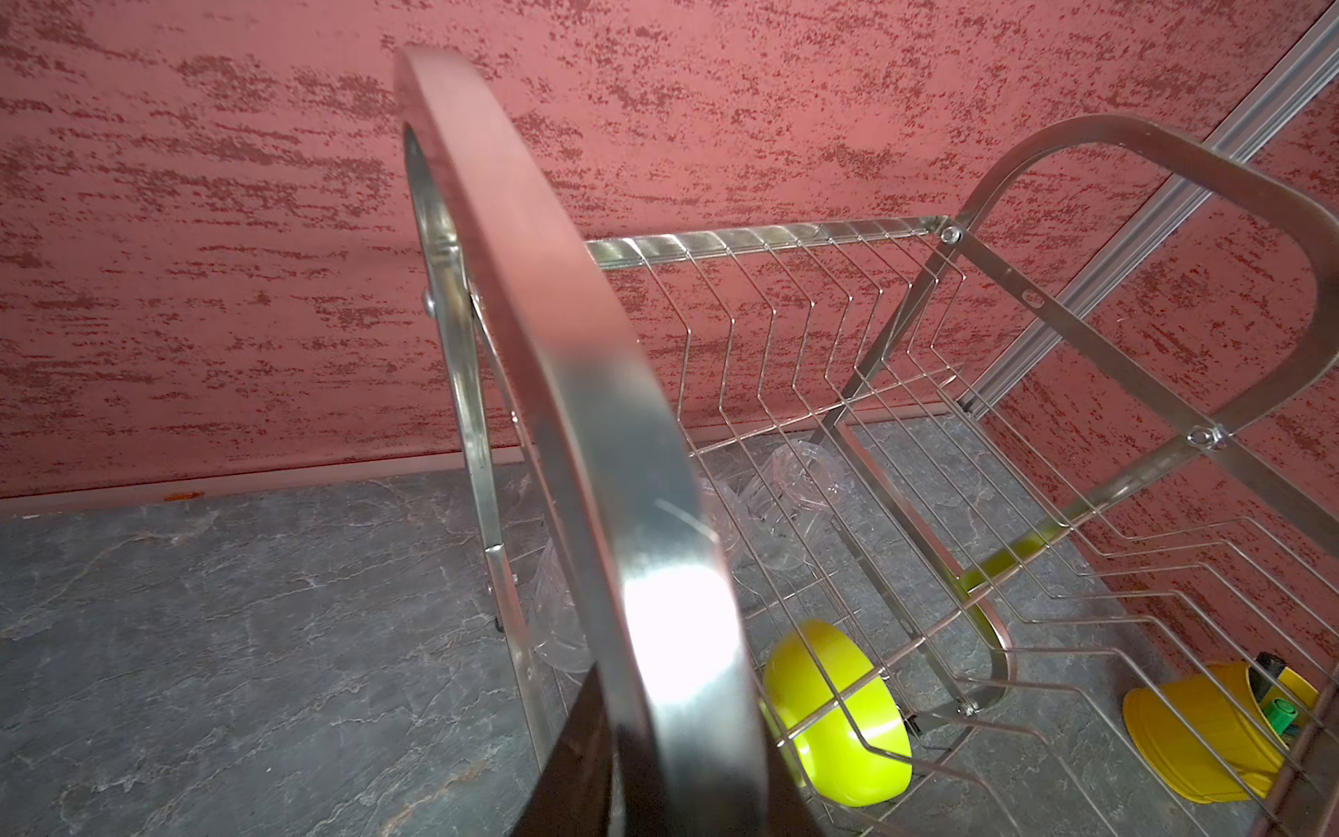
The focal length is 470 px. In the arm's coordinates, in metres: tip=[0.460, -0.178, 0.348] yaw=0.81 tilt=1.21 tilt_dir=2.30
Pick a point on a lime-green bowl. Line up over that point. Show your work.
Lime-green bowl: at (858, 777)
Spot straight below the gripper: (555, 821)
Gap right in the picture: about 0.176 m
Gap up in the picture: about 0.013 m
Picture right, in the arm's axes = (cos(yaw), sin(yaw)) = (cos(0.81), sin(0.81)) = (0.689, 0.724)
Picture up, in the arm's axes = (-sin(yaw), cos(yaw)) = (-0.724, 0.689)
Move = gap right * picture right + gap up * picture up = 0.176 * (0.689, 0.724) + 0.013 * (-0.724, 0.689) = (0.112, 0.136) m
New position = tip + move = (0.460, -0.178) + (0.112, 0.136) = (0.572, -0.042) m
Length of the move = sqrt(0.112^2 + 0.136^2) = 0.176 m
Lined up already (within 0.02 m)? 0.176 >= 0.02, so no
